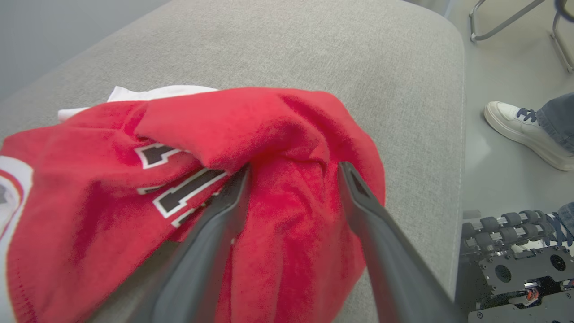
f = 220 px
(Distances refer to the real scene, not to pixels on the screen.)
[request] What is the direct line distance between the point at (123, 52) and the point at (147, 70)?
[reply] 61 mm
[request] How far away from the viewer does the point at (106, 26) sit?
[reply] 445 mm
[request] From where this photo was taken, how far away is the point at (202, 45)?
[reply] 249 mm
[request] I need the actual distance from the point at (124, 73) to the point at (385, 238), not the on-screen one.
[reply] 301 mm
[request] What's the depth to the point at (124, 73)?
[reply] 242 mm
